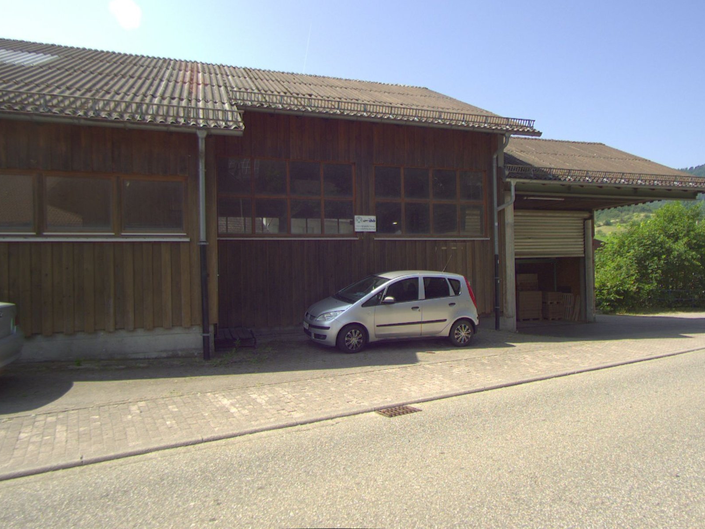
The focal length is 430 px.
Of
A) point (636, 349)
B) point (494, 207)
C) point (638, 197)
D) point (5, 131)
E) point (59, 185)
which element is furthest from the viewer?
point (638, 197)

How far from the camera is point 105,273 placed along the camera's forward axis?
7.18 m

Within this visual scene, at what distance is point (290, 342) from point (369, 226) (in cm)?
372

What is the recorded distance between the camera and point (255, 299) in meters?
10.2

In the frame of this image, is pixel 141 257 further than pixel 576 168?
No

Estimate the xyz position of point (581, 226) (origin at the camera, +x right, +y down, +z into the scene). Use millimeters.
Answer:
(10150, -1628, 19685)

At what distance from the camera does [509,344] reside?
9394 millimetres

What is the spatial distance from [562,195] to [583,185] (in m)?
2.45

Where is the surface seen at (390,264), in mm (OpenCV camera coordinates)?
(995, -4, 11469)

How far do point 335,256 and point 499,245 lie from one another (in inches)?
194

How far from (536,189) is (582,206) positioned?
25.3 ft

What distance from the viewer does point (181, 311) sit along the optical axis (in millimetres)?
7596

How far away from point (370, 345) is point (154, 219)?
17.5 feet

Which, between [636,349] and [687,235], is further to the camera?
[687,235]

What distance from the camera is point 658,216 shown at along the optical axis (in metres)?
27.3

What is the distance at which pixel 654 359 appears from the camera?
840 centimetres

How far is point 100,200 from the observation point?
845 centimetres

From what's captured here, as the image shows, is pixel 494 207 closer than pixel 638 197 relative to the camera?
Yes

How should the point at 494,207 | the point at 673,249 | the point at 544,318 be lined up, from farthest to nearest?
the point at 673,249
the point at 544,318
the point at 494,207

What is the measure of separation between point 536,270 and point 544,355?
15.7 meters

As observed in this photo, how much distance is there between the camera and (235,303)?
1010 cm

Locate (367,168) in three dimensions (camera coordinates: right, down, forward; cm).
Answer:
(39, -237, 1127)

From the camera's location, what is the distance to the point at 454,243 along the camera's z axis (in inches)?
474
